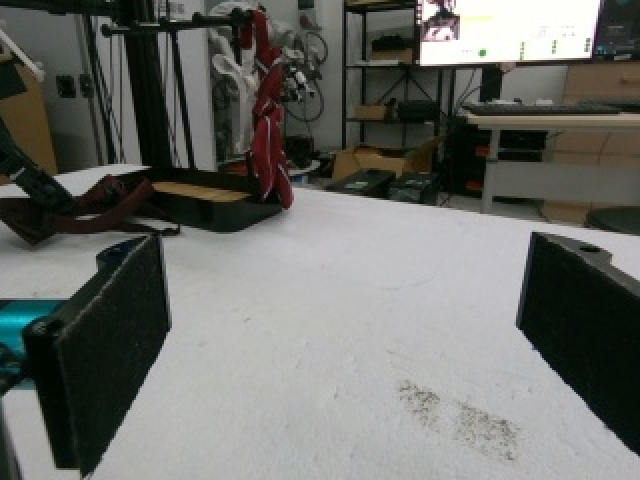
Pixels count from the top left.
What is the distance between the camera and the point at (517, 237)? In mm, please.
387 millimetres
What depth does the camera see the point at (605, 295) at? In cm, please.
7.9 centimetres
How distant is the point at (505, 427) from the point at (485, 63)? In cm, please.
170.7 centimetres
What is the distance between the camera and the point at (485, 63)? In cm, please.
162.9 centimetres
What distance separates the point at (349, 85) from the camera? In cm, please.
346.6 centimetres
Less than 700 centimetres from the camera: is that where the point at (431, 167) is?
Yes
